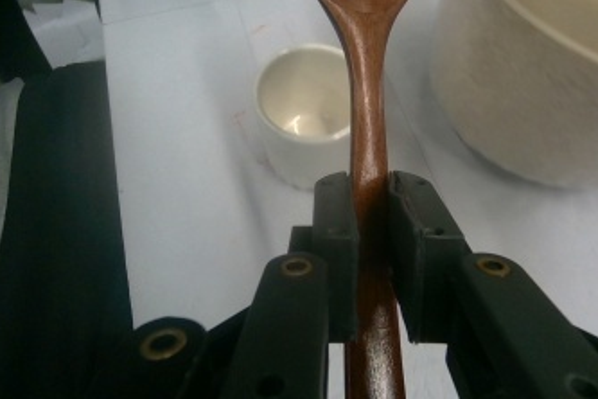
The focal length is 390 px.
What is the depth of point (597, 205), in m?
0.26
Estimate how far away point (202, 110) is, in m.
0.28
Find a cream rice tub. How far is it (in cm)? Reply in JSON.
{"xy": [575, 58], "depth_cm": 15.3}
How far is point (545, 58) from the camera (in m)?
0.16
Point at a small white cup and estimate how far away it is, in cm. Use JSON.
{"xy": [302, 81], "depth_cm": 23.4}
